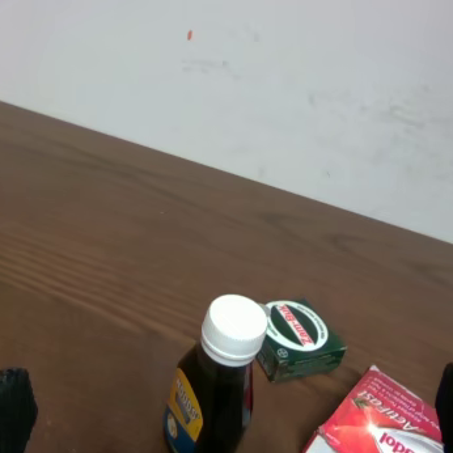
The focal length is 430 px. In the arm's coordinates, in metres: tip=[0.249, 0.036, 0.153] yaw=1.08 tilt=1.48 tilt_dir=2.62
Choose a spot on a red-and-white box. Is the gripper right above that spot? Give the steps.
Red-and-white box: at (377, 436)
Where the gripper would land: below the picture
Offset right in the picture ≈ 0.130 m
Offset up in the picture ≈ 0.091 m
Picture right, in the arm's axes = (cos(yaw), sin(yaw)) = (cos(1.08), sin(1.08)) = (0.471, 0.882)
Picture up, in the arm's axes = (-sin(yaw), cos(yaw)) = (-0.882, 0.471)
Move = offset right × picture right + offset up × picture up = 0.130 × (0.471, 0.882) + 0.091 × (-0.882, 0.471) = (-0.019, 0.158) m
Goal = tip + move = (0.249, 0.036) + (-0.019, 0.158) = (0.230, 0.194) m
Distance to move = √((-0.019)² + 0.158²) = 0.159 m
Lined up (within 0.02 m)? 0.159 ≥ 0.02, so no
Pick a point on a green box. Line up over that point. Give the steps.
Green box: at (303, 351)
Where the gripper would land: below the picture
Offset right in the picture ≈ 0.096 m
Offset up in the picture ≈ 0.160 m
Picture right, in the arm's axes = (cos(yaw), sin(yaw)) = (cos(1.08), sin(1.08)) = (0.471, 0.882)
Picture up, in the arm's axes = (-sin(yaw), cos(yaw)) = (-0.882, 0.471)
Move = offset right × picture right + offset up × picture up = 0.096 × (0.471, 0.882) + 0.160 × (-0.882, 0.471) = (-0.096, 0.160) m
Goal = tip + move = (0.249, 0.036) + (-0.096, 0.160) = (0.153, 0.196) m
Distance to move = √((-0.096)² + 0.160²) = 0.187 m
Lined up before moving (within 0.02 m)? 0.187 ≥ 0.02, so no
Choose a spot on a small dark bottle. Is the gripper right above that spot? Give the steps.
Small dark bottle: at (210, 399)
Where the gripper would land: below the picture
Offset right in the picture ≈ 0.018 m
Offset up in the picture ≈ 0.072 m
Picture right, in the arm's axes = (cos(yaw), sin(yaw)) = (cos(1.08), sin(1.08)) = (0.471, 0.882)
Picture up, in the arm's axes = (-sin(yaw), cos(yaw)) = (-0.882, 0.471)
Move = offset right × picture right + offset up × picture up = 0.018 × (0.471, 0.882) + 0.072 × (-0.882, 0.471) = (-0.055, 0.050) m
Goal = tip + move = (0.249, 0.036) + (-0.055, 0.050) = (0.194, 0.086) m
Distance to move = √((-0.055)² + 0.050²) = 0.074 m
Lined up (within 0.02 m)? 0.074 ≥ 0.02, so no
